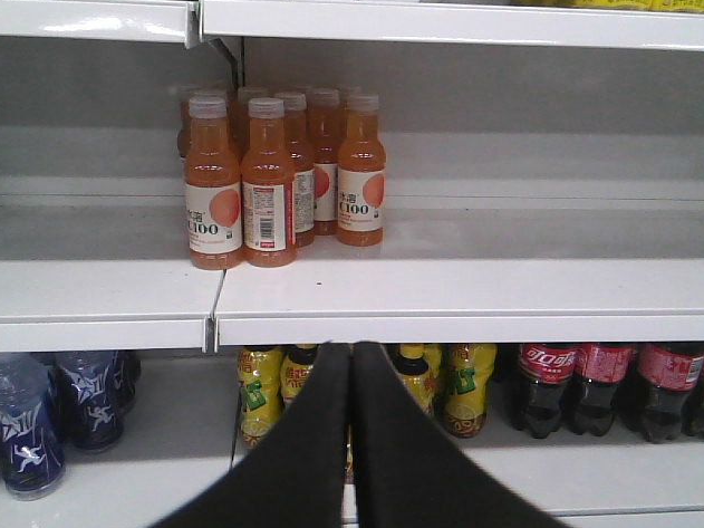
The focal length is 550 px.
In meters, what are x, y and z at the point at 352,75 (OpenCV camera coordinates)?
(0.000, -0.279, 0.811)

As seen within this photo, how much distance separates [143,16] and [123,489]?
0.592 meters

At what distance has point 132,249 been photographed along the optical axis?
70.7 centimetres

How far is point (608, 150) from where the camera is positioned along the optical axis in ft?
2.915

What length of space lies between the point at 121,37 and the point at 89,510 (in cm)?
57.7

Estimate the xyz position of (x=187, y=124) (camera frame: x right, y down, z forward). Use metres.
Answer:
(-0.210, -0.178, 0.702)

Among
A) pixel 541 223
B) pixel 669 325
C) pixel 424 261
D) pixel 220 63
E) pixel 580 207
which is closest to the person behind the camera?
pixel 669 325

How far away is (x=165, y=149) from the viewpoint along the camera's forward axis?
32.66 inches

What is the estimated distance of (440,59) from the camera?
809mm

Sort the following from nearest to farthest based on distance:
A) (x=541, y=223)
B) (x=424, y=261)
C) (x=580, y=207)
(x=424, y=261), (x=541, y=223), (x=580, y=207)

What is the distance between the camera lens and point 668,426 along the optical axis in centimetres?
83.4

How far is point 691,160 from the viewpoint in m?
0.906

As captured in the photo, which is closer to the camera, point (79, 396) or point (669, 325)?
point (669, 325)

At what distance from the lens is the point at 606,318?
0.605 metres

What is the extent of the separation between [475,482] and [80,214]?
851 mm

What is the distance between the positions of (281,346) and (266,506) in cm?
69.1

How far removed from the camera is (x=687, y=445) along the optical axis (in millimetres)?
848

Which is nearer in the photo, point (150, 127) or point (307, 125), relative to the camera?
point (307, 125)

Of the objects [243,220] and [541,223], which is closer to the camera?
[243,220]

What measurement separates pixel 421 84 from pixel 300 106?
237 millimetres

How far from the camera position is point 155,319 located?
0.562 metres

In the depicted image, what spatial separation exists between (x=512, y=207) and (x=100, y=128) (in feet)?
2.135

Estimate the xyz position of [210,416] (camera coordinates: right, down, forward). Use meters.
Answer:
(-0.220, 0.237, 0.868)
